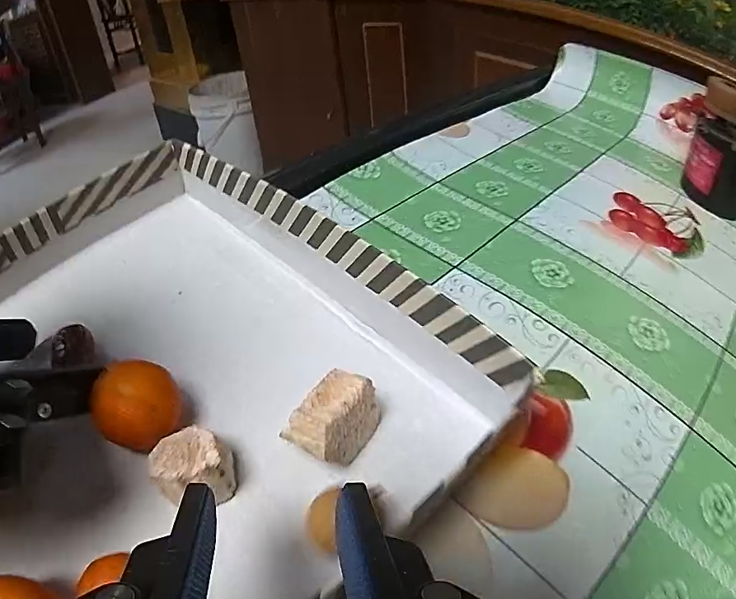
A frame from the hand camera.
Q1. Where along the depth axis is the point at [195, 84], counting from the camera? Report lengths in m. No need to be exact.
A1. Approximately 1.78 metres.

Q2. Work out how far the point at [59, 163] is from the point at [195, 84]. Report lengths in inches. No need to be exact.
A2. Approximately 40 inches.

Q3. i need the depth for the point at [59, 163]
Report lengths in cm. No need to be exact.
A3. Approximately 221 centimetres.

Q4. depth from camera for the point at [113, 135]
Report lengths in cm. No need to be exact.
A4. Approximately 237 centimetres.

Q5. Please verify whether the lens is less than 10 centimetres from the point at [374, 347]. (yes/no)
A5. No.

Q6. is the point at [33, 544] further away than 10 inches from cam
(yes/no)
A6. No.

